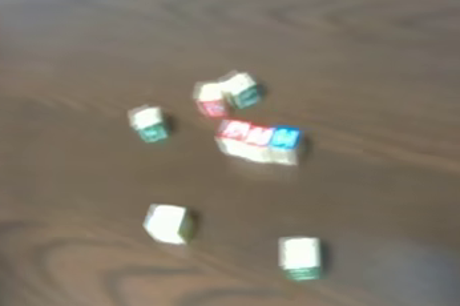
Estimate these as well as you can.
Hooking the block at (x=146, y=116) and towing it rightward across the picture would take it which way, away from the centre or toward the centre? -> Toward the centre
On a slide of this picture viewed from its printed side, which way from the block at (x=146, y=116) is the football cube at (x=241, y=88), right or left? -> Right
